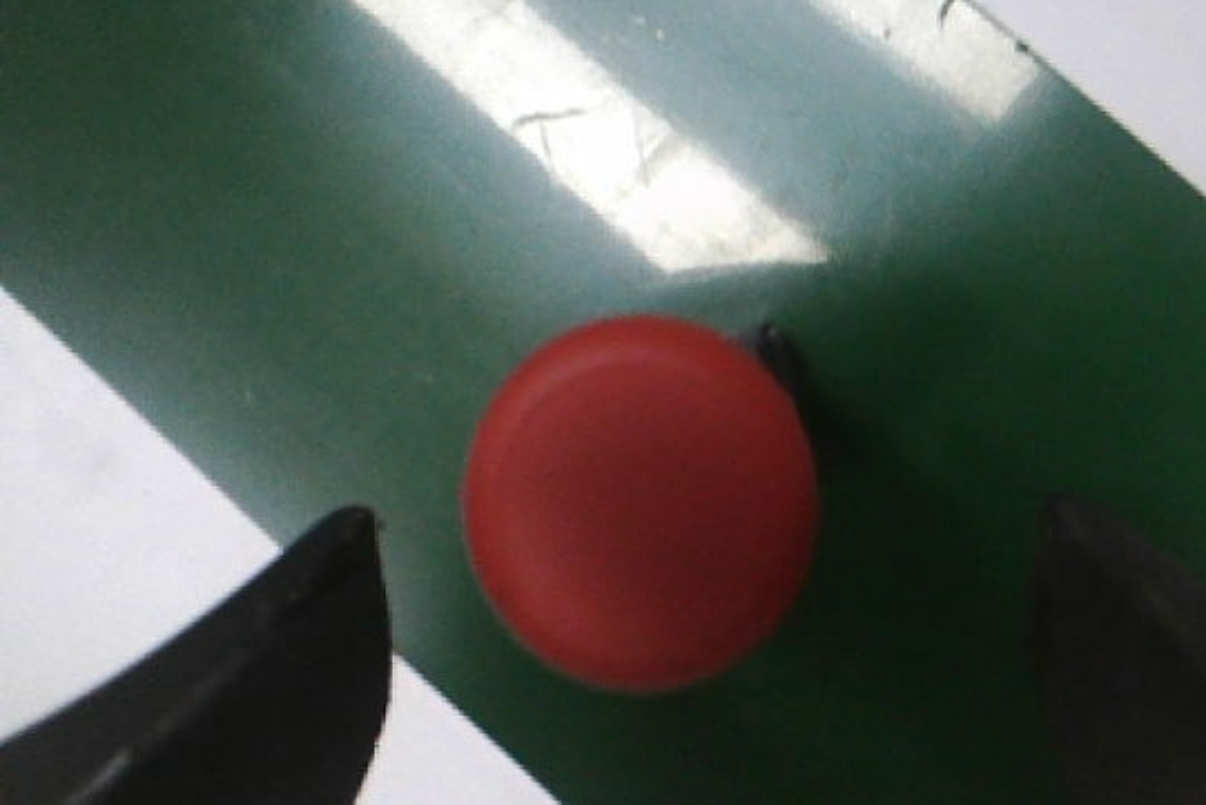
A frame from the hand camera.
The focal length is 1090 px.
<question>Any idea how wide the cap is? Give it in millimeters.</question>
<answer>~37 mm.</answer>
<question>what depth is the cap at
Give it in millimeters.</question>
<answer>~108 mm.</answer>
